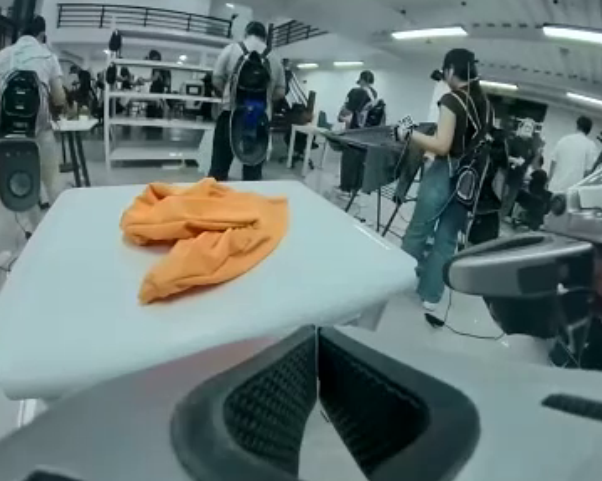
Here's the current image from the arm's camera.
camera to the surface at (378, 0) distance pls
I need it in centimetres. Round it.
247 cm.
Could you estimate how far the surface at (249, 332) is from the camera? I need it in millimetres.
345 mm.
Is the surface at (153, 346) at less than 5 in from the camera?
No.
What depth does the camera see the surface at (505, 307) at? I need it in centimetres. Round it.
16 cm.
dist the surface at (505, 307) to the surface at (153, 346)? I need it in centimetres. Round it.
37 cm.
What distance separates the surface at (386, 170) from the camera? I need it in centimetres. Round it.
143 cm.
